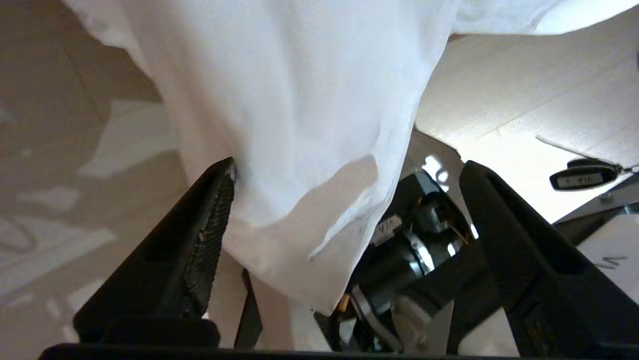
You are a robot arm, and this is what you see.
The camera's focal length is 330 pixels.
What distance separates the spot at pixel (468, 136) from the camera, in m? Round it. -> It's 0.87 meters away.
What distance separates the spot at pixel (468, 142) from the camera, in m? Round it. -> It's 0.87 meters away.
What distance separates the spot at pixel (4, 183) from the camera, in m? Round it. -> It's 0.59 meters away.
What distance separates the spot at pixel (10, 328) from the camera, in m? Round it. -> It's 0.59 meters away.
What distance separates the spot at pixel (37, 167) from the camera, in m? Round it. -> It's 0.60 meters away.
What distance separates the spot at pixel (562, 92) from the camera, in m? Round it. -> It's 0.95 meters away.
